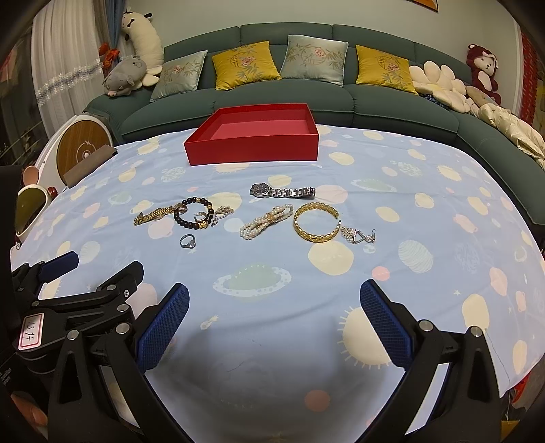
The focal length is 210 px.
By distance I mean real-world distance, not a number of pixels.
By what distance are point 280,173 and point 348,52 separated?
141.2 centimetres

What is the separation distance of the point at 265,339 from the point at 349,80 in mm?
1486

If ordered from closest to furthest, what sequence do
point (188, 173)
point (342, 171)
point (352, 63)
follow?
point (342, 171) < point (188, 173) < point (352, 63)

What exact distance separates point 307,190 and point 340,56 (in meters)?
1.325

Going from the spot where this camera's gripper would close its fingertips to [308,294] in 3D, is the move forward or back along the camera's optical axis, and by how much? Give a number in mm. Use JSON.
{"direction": "forward", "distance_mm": 53}

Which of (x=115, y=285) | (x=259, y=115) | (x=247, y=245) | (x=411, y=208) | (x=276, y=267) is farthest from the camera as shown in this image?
(x=259, y=115)

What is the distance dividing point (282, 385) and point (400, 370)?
9.9cm

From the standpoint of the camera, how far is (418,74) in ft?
3.086

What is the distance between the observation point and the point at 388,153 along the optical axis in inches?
14.49

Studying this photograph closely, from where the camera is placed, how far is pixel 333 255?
8.28 inches

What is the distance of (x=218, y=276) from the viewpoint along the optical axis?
0.202 m

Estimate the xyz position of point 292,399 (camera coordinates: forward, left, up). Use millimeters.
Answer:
(115, -15, -135)

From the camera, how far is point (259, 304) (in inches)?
7.01

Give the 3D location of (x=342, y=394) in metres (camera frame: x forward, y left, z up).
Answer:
(0.113, -0.054, -0.133)

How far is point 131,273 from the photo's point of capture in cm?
12.6

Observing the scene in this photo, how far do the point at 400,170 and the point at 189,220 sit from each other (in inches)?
14.11

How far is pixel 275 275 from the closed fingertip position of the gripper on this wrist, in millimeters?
72

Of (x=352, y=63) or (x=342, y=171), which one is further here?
(x=352, y=63)

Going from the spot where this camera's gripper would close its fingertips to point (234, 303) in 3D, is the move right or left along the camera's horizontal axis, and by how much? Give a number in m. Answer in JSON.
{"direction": "left", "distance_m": 0.036}

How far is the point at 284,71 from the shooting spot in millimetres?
1123

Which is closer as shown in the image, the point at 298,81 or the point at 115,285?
the point at 115,285

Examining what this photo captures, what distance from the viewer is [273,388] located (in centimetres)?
12.3

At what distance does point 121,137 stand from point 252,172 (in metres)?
1.311

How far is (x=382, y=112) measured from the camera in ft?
2.710

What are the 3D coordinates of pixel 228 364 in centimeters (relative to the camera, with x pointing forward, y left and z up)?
(13.9, 3.6, -11.6)

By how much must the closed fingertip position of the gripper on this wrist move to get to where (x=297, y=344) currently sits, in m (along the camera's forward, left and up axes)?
(0.020, -0.019, -0.064)

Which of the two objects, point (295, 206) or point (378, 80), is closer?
point (295, 206)
